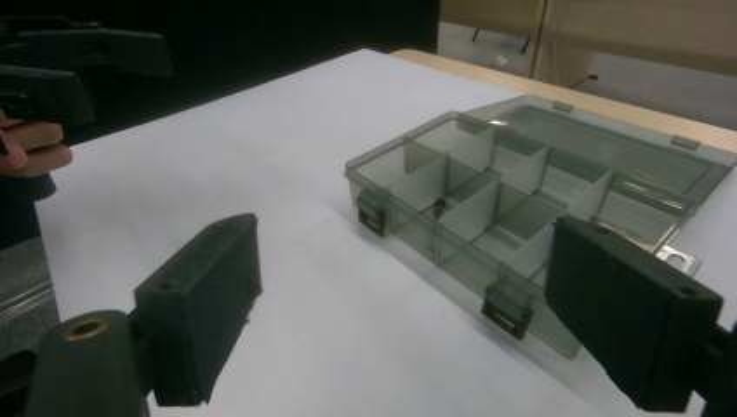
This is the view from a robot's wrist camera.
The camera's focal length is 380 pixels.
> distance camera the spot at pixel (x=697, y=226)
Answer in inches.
10.9
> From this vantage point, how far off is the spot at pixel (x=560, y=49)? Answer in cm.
158.8
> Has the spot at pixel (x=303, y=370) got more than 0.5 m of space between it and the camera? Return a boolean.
false
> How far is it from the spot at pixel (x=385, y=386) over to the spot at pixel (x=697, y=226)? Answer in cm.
25.9
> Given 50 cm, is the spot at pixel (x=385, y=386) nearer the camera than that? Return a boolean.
true
